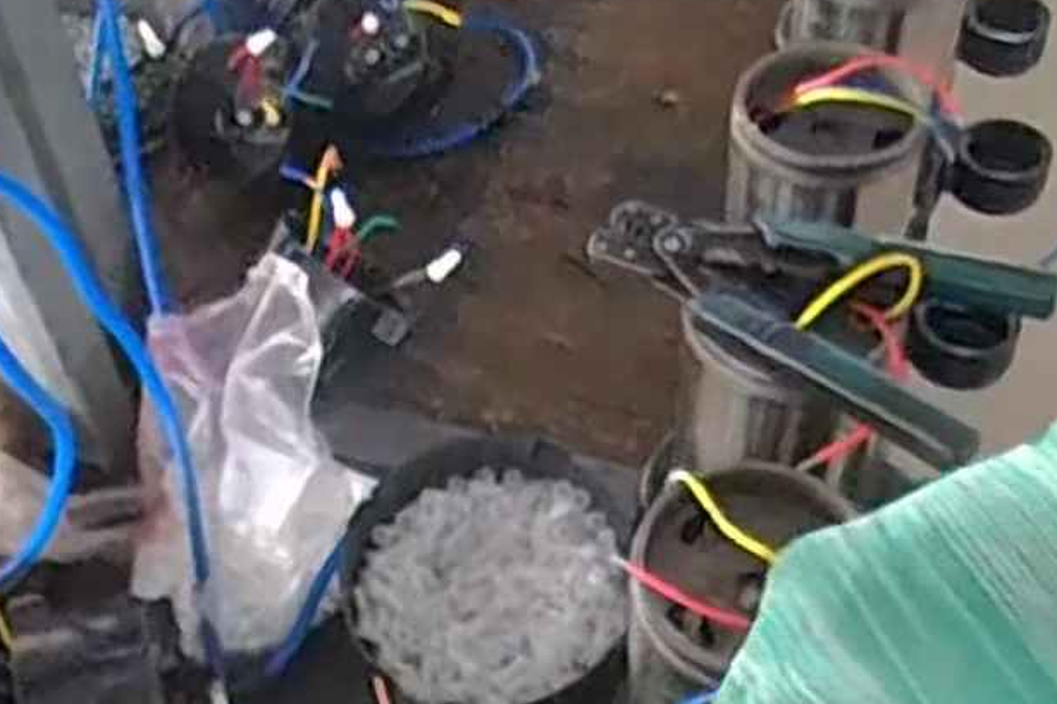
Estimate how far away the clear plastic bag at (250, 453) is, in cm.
70.1
